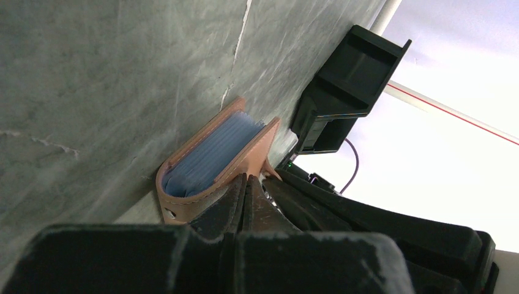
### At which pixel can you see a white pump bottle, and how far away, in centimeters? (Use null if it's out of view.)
null

